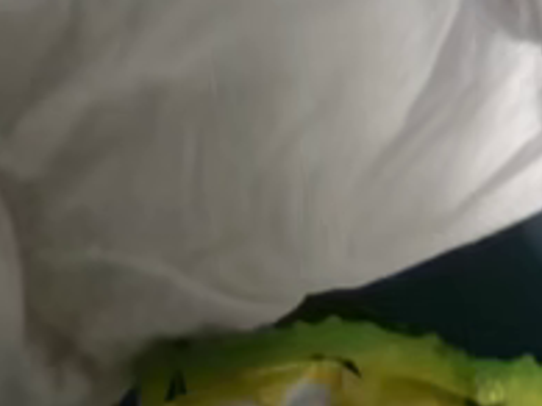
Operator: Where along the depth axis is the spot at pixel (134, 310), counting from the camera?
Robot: about 9.1 cm
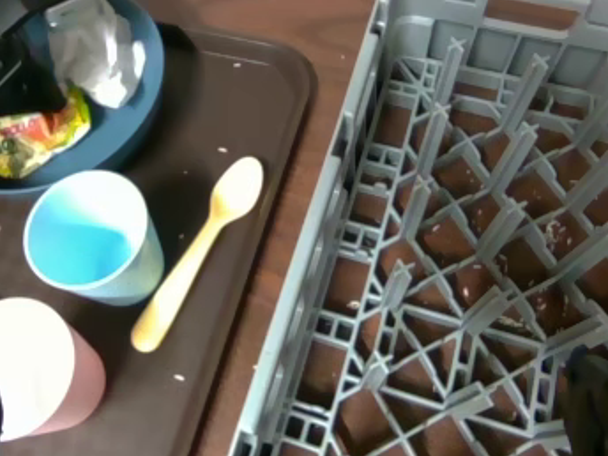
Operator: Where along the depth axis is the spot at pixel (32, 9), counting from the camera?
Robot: about 35.0 cm
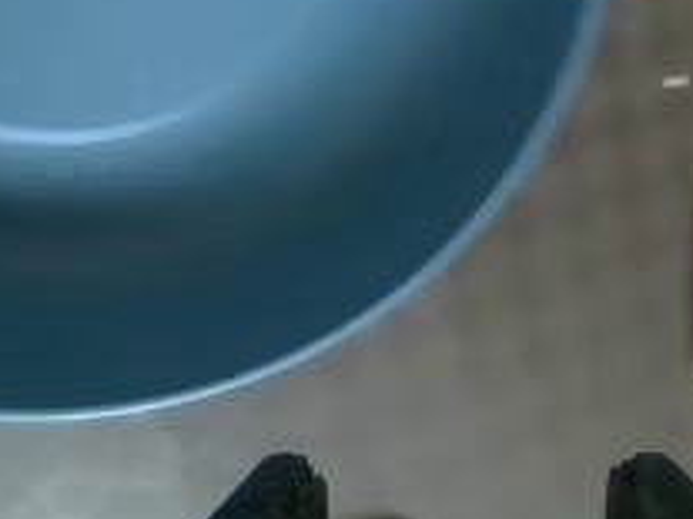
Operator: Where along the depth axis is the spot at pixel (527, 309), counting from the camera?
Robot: about 27.6 cm
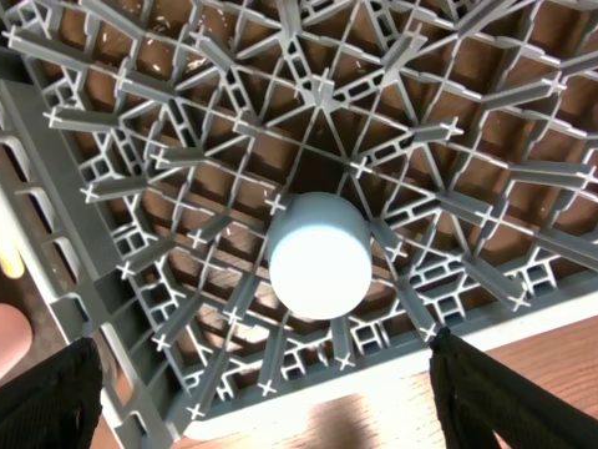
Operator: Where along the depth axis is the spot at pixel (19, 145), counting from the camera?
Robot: about 26.6 cm
